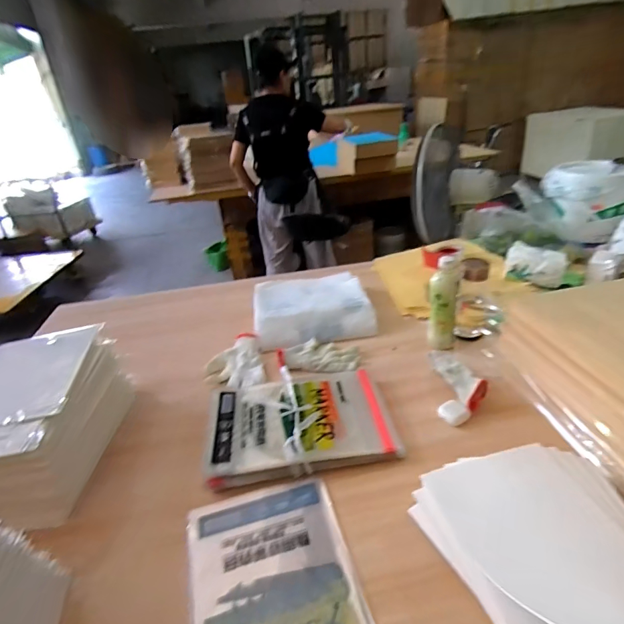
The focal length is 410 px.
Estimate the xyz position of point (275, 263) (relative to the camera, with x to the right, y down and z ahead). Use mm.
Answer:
(-219, -291, 2448)

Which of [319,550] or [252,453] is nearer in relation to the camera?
[319,550]

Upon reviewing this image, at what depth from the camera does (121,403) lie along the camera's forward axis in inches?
32.68

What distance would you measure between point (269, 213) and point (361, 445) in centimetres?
187.5

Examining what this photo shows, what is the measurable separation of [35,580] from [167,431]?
1.152ft

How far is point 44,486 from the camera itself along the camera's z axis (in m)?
0.63

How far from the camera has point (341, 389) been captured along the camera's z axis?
32.38 inches

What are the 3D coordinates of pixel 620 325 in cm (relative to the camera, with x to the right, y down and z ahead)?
(53.5, 2.3, 70.8)

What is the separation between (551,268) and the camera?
1.11m

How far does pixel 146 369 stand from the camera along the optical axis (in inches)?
37.56

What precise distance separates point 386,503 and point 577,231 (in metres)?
1.07

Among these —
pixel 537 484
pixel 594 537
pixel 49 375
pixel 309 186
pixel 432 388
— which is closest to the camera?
pixel 594 537

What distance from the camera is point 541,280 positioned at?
111.6cm

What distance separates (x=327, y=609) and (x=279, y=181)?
80.43 inches

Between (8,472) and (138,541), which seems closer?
(8,472)

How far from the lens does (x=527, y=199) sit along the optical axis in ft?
4.10

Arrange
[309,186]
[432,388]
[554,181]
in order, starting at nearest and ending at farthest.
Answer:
1. [432,388]
2. [554,181]
3. [309,186]

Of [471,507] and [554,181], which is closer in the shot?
[471,507]

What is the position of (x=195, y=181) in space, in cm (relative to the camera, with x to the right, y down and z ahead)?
(-70.4, -78.5, 246.4)

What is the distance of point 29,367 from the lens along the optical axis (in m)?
1.00

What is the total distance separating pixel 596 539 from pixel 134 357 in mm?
885

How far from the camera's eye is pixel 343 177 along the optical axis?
2453mm

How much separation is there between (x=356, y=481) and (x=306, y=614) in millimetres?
199
